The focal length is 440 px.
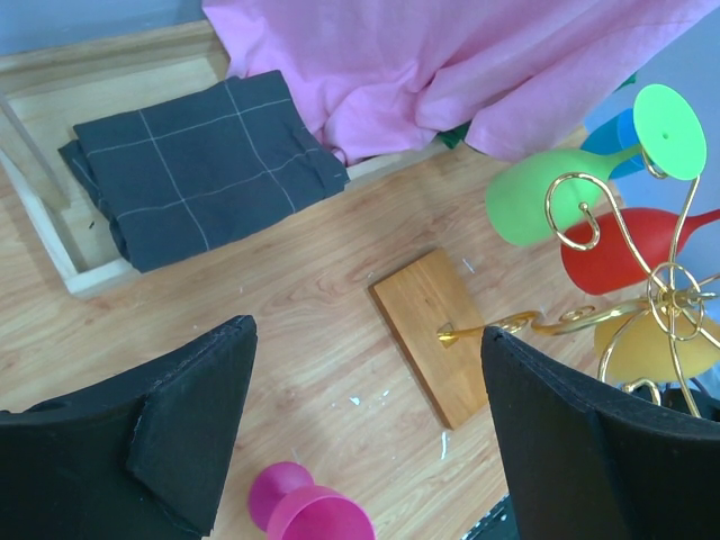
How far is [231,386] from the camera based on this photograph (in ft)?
0.410

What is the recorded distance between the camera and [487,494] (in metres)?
0.584

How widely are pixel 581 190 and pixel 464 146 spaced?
0.331 metres

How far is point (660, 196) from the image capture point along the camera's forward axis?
0.787 metres

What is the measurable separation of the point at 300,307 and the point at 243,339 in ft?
1.323

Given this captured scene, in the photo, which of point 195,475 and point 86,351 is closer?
point 195,475

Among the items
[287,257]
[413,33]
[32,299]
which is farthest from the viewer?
[287,257]

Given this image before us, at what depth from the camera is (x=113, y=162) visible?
1.462 ft

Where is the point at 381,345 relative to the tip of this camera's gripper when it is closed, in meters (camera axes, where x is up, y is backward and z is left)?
(-0.074, -0.417, -0.020)

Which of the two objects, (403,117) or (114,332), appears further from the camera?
(403,117)

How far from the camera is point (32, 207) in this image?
40.1cm

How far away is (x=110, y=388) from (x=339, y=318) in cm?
47.0

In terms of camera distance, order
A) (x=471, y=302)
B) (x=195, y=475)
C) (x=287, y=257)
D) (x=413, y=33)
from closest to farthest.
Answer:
(x=195, y=475), (x=413, y=33), (x=287, y=257), (x=471, y=302)

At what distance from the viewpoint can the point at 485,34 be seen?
430mm

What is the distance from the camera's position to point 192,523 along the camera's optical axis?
10.0 cm

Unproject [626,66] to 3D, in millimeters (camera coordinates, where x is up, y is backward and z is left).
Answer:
(172, -360, -215)

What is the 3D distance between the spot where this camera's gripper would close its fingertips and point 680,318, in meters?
0.289

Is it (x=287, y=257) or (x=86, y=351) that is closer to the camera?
(x=86, y=351)

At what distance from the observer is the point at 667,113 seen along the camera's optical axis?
1.054 ft

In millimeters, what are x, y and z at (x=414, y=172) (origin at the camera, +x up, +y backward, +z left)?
(147, -636, -69)

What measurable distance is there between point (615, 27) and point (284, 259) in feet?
1.315

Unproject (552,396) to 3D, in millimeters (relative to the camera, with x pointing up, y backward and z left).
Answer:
(-25, -89, -38)

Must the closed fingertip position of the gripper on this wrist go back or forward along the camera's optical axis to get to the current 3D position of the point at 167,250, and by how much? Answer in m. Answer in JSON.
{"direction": "forward", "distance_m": 0.265}

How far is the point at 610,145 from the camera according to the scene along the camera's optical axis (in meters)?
0.584

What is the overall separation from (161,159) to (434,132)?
1.073 feet

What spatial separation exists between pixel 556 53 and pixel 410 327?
0.340 metres

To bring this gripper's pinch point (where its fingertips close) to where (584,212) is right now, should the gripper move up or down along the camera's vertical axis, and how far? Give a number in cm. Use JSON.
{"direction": "up", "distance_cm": 6.9}
